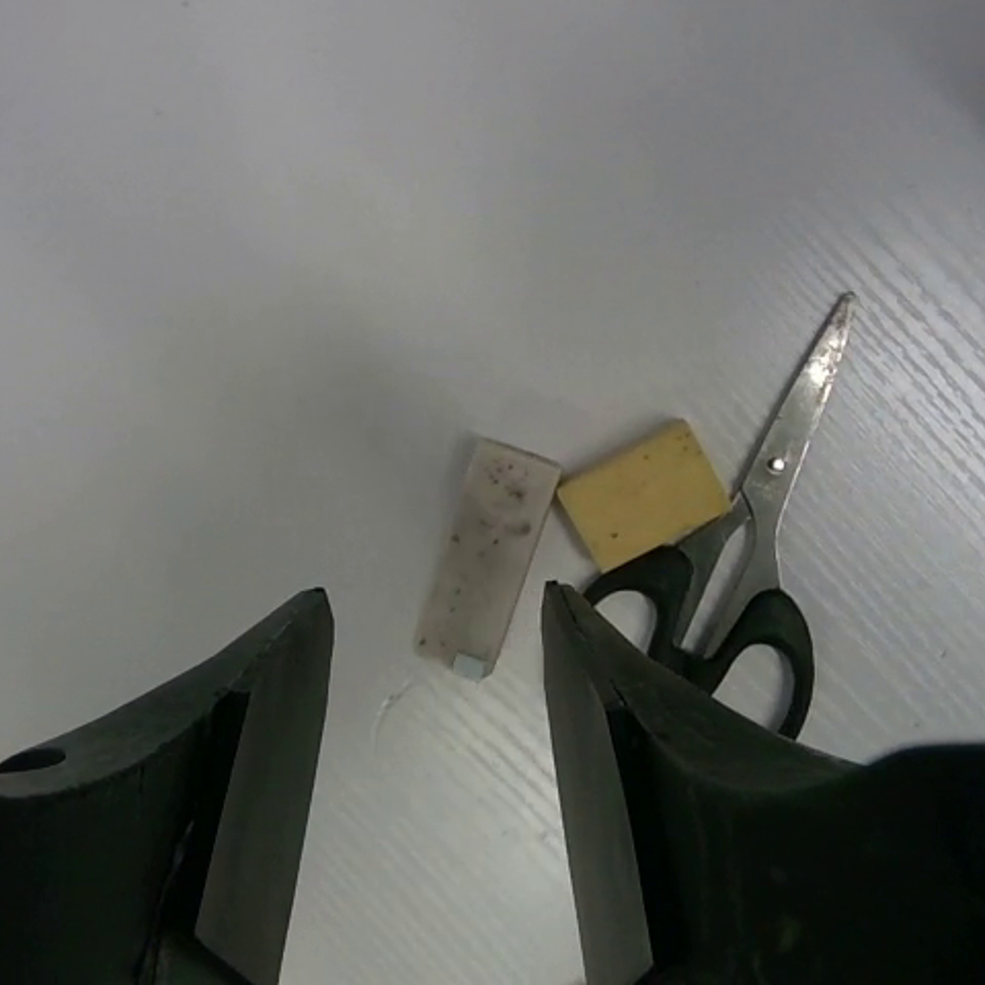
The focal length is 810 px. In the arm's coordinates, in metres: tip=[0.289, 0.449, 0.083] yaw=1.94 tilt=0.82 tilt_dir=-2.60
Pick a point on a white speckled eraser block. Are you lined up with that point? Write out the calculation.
White speckled eraser block: at (511, 483)
Going straight down, the gripper lands at: (479, 564)
Gap right in the image ≈ 0.009 m
Gap up in the image ≈ 0.019 m
Image right, in the arm's axes = (cos(yaw), sin(yaw)) = (cos(1.94), sin(1.94)) = (-0.361, 0.933)
Image up, in the arm's axes = (-sin(yaw), cos(yaw)) = (-0.933, -0.361)
Move = gap right × image right + gap up × image up = 0.009 × (-0.361, 0.933) + 0.019 × (-0.933, -0.361) = (-0.021, 0.002) m
Target = tip + move = (0.289, 0.449) + (-0.021, 0.002) = (0.268, 0.451) m
Length of the move = √((-0.021)² + 0.002²) = 0.021 m
Lined up (within 0.02 m)? 0.021 ≥ 0.02, so no
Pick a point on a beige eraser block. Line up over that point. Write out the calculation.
Beige eraser block: at (657, 491)
Going straight down, the gripper lands at: (479, 564)
Gap right in the image ≈ 0.041 m
Gap up in the image ≈ 0.018 m
Image right, in the arm's axes = (cos(yaw), sin(yaw)) = (cos(1.94), sin(1.94)) = (-0.361, 0.933)
Image up, in the arm's axes = (-sin(yaw), cos(yaw)) = (-0.933, -0.361)
Move = gap right × image right + gap up × image up = 0.041 × (-0.361, 0.933) + 0.018 × (-0.933, -0.361) = (-0.032, 0.032) m
Target = tip + move = (0.289, 0.449) + (-0.032, 0.032) = (0.257, 0.481) m
Length of the move = √((-0.032)² + 0.032²) = 0.045 m
Lined up before the move (within 0.02 m)? 0.045 ≥ 0.02, so no
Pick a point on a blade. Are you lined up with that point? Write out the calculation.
Blade: at (776, 466)
Going straight down, the gripper lands at: (479, 564)
Gap right in the image ≈ 0.068 m
Gap up in the image ≈ 0.023 m
Image right, in the arm's axes = (cos(yaw), sin(yaw)) = (cos(1.94), sin(1.94)) = (-0.361, 0.933)
Image up, in the arm's axes = (-sin(yaw), cos(yaw)) = (-0.933, -0.361)
Move = gap right × image right + gap up × image up = 0.068 × (-0.361, 0.933) + 0.023 × (-0.933, -0.361) = (-0.046, 0.055) m
Target = tip + move = (0.289, 0.449) + (-0.046, 0.055) = (0.243, 0.504) m
Length of the move = √((-0.046)² + 0.055²) = 0.072 m
Lined up (within 0.02 m)? 0.072 ≥ 0.02, so no
